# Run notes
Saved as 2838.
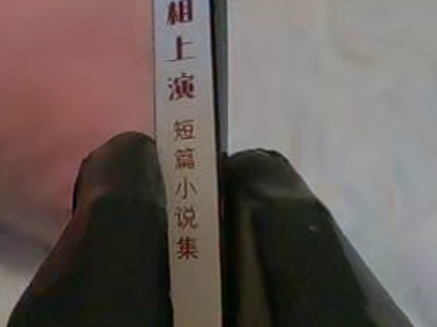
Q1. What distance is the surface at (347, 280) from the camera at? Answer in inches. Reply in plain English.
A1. Approximately 2.7 in.

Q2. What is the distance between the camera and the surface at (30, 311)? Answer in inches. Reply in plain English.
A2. 2.6 in or so.

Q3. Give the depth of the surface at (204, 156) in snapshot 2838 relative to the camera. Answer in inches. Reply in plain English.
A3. Close to 3.3 in.

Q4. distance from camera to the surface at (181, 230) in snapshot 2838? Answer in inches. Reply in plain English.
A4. 3.2 in from the camera.

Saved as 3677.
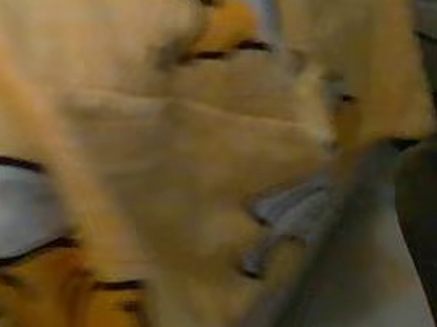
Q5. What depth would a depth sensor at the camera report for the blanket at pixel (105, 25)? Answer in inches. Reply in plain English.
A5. About 15.4 in.

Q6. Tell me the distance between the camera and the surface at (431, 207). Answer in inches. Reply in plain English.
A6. About 3.9 in.

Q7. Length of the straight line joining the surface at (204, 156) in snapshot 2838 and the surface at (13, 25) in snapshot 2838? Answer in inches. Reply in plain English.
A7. It's about 10.2 in.

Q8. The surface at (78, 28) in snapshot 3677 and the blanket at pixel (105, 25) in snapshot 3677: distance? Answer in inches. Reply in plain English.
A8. About 0.7 in, straight-line.

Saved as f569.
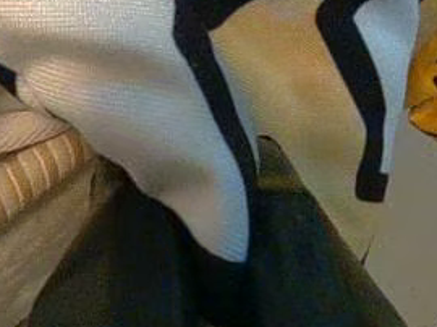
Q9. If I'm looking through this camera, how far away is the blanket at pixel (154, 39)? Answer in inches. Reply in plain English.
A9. Its depth is about 2.4 in.

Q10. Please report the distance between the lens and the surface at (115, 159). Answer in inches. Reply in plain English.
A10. 2.6 in or so.

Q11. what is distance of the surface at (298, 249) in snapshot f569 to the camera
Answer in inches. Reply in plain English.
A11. I'd estimate 2.6 in.

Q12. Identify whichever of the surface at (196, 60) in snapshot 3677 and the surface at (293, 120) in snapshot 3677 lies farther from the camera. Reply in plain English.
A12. The surface at (293, 120) in snapshot 3677 sits farther back.

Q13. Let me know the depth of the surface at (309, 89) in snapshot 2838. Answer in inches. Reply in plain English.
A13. 18.1 in, roughly.

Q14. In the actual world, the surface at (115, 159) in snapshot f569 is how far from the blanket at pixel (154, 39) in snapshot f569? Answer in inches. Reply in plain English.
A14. That's roughly 0.5 in.

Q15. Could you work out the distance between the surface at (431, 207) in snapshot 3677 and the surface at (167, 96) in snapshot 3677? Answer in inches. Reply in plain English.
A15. I get 12.9 in.

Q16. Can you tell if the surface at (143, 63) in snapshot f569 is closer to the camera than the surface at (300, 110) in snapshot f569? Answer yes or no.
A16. yes

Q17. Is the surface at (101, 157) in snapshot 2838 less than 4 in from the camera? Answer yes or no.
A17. yes

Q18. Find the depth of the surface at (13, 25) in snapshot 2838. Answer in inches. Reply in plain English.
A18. Approximately 12.3 in.

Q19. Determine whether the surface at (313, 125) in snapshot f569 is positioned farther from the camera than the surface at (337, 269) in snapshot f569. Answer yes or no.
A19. yes

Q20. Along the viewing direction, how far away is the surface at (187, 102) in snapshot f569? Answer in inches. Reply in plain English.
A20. Around 2.5 in.

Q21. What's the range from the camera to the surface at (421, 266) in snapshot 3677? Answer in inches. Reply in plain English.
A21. About 4.0 in.

